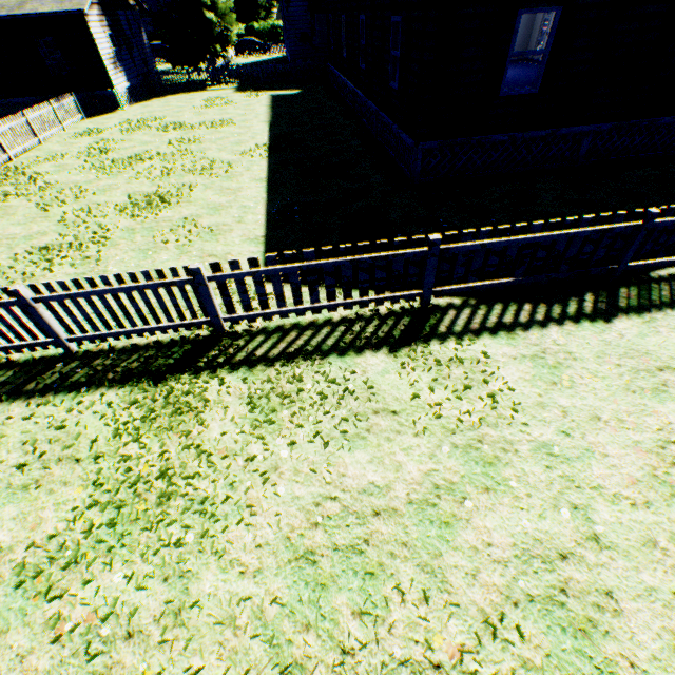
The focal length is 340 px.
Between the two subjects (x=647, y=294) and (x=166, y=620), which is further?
(x=647, y=294)

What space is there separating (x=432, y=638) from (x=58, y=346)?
6.49 m

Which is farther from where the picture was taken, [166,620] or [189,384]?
[189,384]

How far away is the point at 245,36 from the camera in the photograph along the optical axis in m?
52.1

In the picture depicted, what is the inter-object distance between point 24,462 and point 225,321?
3.07m

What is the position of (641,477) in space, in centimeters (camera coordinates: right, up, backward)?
(331, -152, -367)

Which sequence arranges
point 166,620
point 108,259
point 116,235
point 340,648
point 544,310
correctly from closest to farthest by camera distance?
1. point 340,648
2. point 166,620
3. point 544,310
4. point 108,259
5. point 116,235

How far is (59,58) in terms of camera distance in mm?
26141

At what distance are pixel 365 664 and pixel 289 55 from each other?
118ft

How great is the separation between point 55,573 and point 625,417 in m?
6.57

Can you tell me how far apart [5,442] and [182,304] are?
10.3 ft

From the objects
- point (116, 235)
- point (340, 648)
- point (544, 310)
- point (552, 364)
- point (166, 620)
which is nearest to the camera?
point (340, 648)

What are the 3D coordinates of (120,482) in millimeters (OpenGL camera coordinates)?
(-2542, -1701, -3959)

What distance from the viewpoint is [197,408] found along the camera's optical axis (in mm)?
4629

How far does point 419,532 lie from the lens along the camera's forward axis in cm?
341

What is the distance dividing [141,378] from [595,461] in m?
6.07

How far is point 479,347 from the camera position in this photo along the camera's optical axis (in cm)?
516

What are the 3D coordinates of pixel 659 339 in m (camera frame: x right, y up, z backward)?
(4.85, -0.02, -5.08)

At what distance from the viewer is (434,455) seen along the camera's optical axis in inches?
157

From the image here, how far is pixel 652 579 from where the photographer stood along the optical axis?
3037 mm

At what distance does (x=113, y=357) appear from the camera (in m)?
5.46

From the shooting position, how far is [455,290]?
19.1ft
